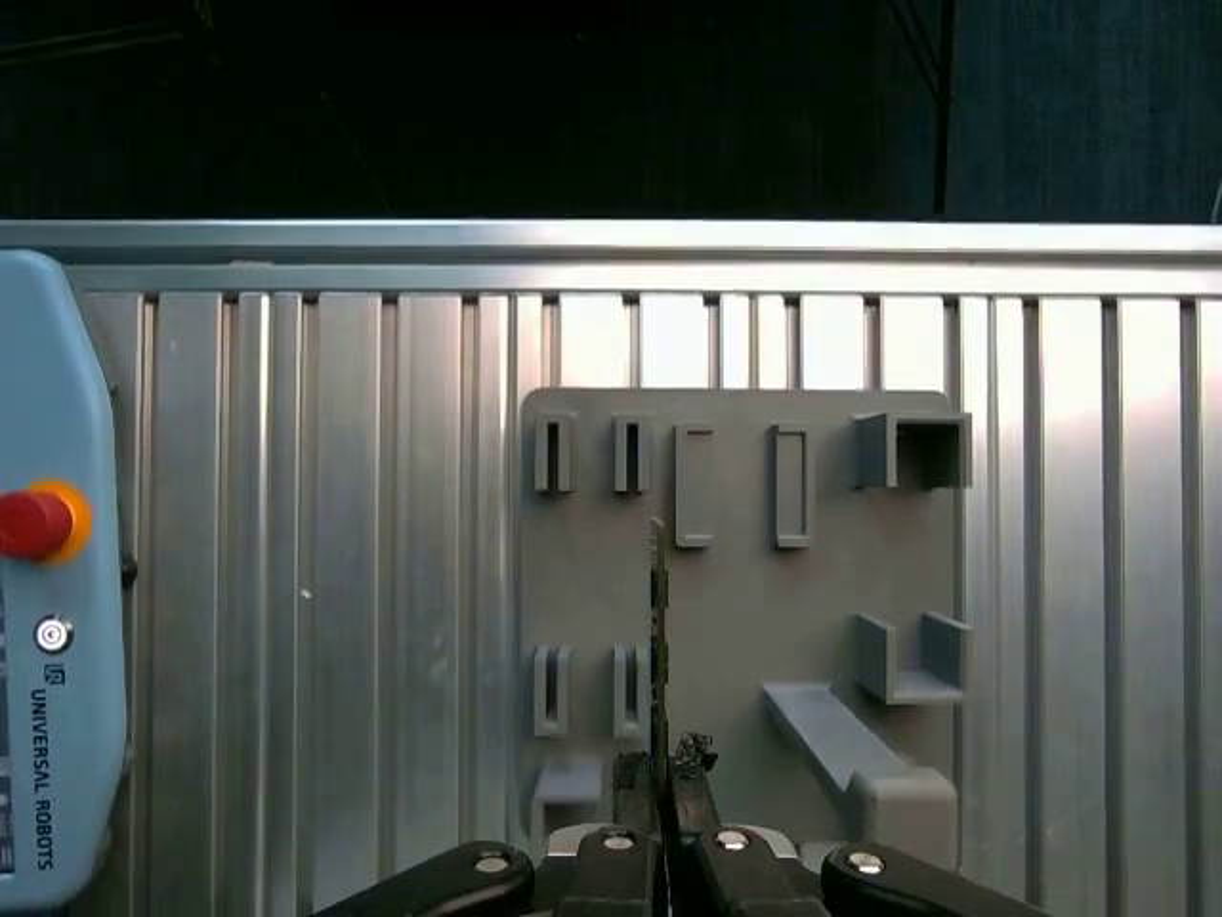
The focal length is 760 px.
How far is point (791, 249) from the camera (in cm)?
37.2
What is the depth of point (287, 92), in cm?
117.9
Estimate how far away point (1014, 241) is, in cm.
37.2
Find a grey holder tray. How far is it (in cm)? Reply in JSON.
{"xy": [804, 501], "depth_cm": 35.2}
